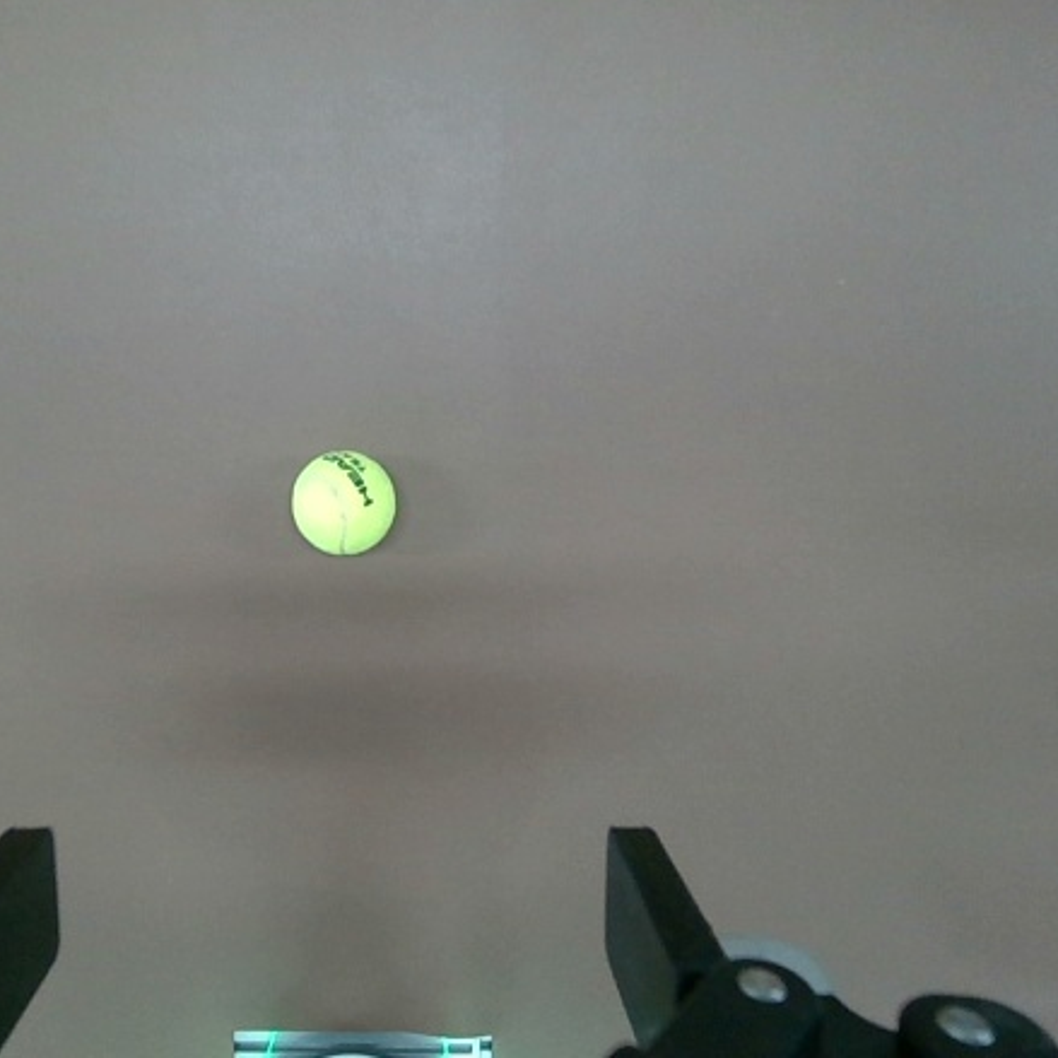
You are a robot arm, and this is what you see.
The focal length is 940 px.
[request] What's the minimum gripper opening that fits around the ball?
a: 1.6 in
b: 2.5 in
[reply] b
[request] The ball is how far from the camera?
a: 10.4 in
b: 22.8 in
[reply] b
